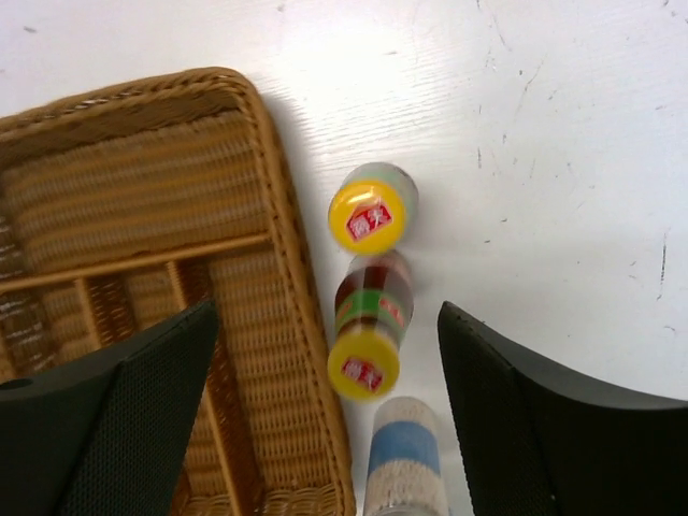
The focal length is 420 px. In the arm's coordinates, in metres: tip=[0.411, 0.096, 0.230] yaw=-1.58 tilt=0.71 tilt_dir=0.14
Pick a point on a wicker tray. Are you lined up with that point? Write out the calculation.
Wicker tray: at (148, 199)
Spot straight below the gripper: (369, 237)
Offset right in the image ≈ -0.199 m
Offset up in the image ≈ 0.029 m
Image right, in the arm's axes = (cos(yaw), sin(yaw)) = (cos(-1.58), sin(-1.58)) = (-0.009, -1.000)
Image up, in the arm's axes = (-sin(yaw), cos(yaw)) = (1.000, -0.009)
Move = offset right · image right + offset up · image up = -0.199 · (-0.009, -1.000) + 0.029 · (1.000, -0.009) = (0.031, 0.199) m
Target = tip + move = (0.411, 0.096) + (0.031, 0.199) = (0.442, 0.295) m
Length of the move = √(0.031² + 0.199²) = 0.201 m
Lined up (within 0.02 m)? 0.201 ≥ 0.02, so no
